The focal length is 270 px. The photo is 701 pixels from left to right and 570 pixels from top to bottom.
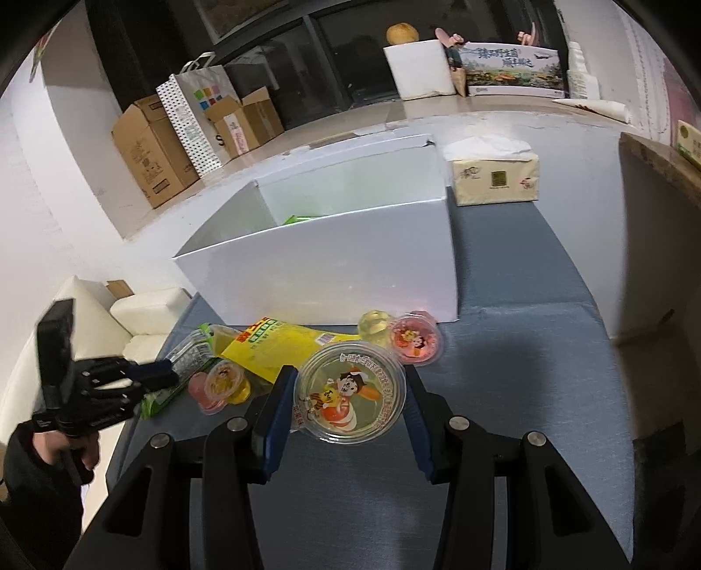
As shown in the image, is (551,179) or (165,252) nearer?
(551,179)

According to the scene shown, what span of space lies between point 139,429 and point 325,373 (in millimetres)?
335

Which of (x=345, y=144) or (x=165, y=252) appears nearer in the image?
(x=345, y=144)

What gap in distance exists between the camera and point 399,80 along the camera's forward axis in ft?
1.792

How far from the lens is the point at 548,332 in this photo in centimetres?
18.4

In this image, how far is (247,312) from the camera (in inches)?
11.66

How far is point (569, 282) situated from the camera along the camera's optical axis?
0.205m

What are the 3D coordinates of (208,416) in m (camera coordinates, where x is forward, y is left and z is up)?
(0.241, 0.145, -0.120)

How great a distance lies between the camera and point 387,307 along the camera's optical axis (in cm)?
23.4

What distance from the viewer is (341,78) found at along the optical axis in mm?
699

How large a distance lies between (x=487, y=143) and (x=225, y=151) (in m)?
0.801

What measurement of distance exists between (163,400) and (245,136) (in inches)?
30.83

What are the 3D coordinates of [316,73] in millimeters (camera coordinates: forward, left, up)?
(694, 102, 812)

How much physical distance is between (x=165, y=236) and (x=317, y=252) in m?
0.684

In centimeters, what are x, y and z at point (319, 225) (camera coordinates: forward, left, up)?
(18.4, 1.8, 5.5)

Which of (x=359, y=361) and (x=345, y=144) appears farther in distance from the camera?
(x=345, y=144)

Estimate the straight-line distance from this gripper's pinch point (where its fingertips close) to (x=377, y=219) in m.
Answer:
0.102

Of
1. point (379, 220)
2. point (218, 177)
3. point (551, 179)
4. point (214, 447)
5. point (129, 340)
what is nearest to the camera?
point (214, 447)

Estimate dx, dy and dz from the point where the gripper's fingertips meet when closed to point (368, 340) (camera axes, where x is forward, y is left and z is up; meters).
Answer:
(0.090, -0.018, 0.006)

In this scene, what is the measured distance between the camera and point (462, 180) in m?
0.320

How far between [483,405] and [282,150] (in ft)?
1.751

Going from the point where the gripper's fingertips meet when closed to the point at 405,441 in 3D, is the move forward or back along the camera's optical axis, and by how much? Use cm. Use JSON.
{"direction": "forward", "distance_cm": 4.4}

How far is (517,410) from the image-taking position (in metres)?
0.156

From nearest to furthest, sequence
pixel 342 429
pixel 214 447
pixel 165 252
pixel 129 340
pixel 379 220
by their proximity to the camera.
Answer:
pixel 214 447, pixel 342 429, pixel 379 220, pixel 165 252, pixel 129 340

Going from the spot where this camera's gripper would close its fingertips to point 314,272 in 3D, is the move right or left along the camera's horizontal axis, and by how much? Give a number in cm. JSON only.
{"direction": "left", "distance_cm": 2.7}

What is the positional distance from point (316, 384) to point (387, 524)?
0.122m

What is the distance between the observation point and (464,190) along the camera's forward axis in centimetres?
33.2
